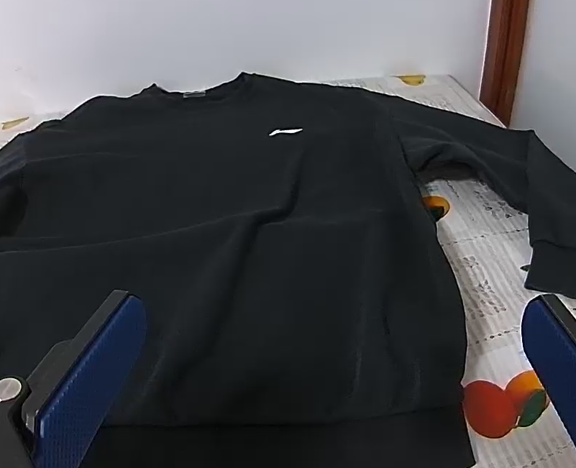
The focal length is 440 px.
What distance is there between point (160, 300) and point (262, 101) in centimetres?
39.6

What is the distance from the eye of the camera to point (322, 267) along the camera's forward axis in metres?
0.409

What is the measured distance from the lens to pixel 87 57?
26.03 inches

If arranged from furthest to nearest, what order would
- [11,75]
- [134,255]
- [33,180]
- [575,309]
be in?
[11,75] → [33,180] → [134,255] → [575,309]

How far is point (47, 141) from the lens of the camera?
1.970 feet

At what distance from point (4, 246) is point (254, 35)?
0.507m

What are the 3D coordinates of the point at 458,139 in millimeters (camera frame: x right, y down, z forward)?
(230, -125, 555)

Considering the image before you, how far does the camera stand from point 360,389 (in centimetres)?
31.7

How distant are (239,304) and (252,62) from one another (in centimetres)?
47.6

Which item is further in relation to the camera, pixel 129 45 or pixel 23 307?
pixel 129 45

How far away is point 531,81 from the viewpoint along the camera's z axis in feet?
2.215

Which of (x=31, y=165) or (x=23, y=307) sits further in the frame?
(x=31, y=165)

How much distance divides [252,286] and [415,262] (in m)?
0.148

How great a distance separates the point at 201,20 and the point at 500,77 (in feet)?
1.837

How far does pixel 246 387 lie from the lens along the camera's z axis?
0.329 metres

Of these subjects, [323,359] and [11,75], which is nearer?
[323,359]

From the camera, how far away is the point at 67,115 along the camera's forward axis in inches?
26.67

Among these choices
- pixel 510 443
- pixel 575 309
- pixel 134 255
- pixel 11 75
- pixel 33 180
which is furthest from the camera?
pixel 11 75

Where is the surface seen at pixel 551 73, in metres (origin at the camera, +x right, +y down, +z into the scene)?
(0.446, -0.260, 0.614)

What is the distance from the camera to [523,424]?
0.937ft

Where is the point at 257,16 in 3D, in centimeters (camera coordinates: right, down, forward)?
(-5.6, -35.2, 65.8)

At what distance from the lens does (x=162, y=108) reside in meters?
0.658

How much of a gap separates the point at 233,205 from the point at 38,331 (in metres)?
0.255
